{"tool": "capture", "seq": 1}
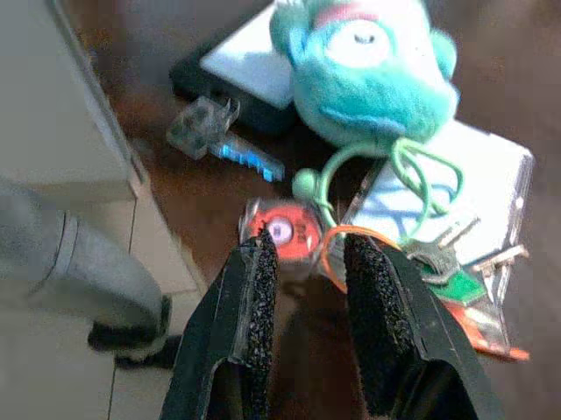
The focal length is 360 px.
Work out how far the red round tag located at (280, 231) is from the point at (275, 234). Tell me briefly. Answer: Looks like 0.2 centimeters.
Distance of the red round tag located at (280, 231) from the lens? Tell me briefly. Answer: Somewhere near 14.0 centimeters.
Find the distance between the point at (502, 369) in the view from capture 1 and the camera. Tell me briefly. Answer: Around 12.1 centimeters.
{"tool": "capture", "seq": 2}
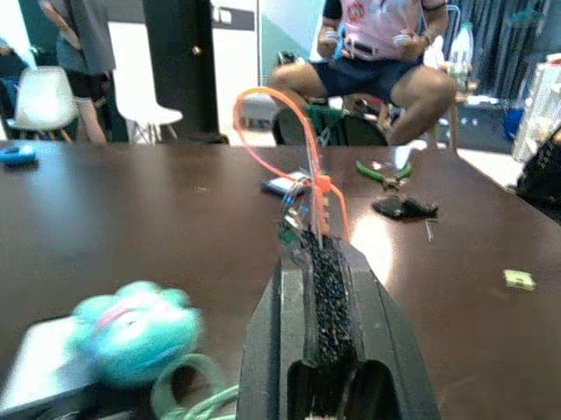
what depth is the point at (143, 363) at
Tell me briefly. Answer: It's about 18.5 centimeters away.
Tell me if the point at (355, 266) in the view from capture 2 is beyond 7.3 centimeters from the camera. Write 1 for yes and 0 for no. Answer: 1
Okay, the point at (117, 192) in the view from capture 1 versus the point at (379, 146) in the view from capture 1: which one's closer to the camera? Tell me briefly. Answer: the point at (379, 146) in the view from capture 1
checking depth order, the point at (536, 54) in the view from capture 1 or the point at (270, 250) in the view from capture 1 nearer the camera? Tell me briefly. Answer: That's the point at (270, 250) in the view from capture 1.
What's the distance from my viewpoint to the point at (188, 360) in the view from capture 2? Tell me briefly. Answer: About 21.5 centimeters from the camera.
